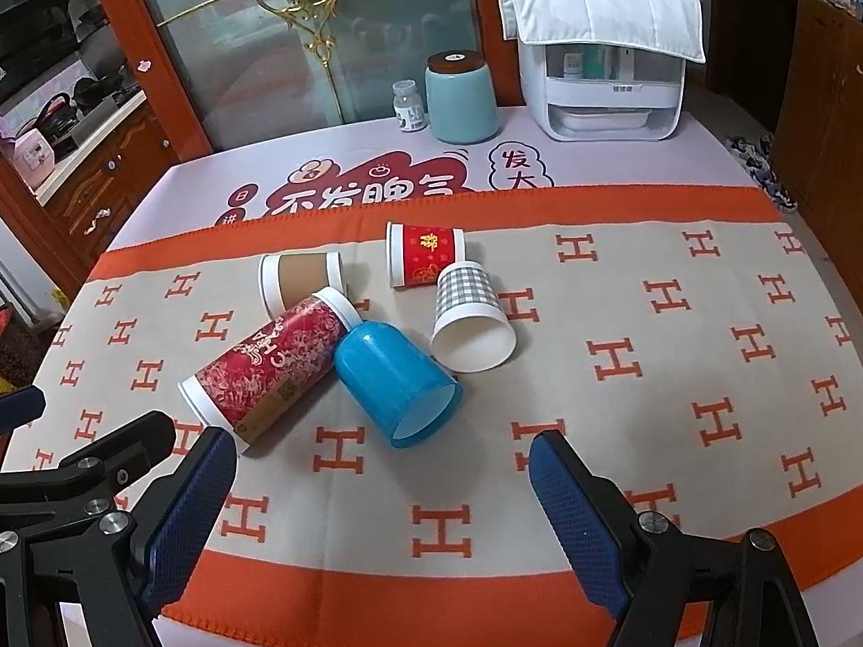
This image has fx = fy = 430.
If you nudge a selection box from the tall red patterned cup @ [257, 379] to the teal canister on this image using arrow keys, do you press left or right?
Right

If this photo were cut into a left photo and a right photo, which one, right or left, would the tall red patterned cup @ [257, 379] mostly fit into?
Left

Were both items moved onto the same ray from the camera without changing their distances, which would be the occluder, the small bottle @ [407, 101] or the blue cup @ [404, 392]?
The blue cup

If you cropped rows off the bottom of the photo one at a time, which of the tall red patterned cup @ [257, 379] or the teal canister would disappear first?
The tall red patterned cup

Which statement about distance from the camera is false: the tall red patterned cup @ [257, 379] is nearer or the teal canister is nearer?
The teal canister is nearer

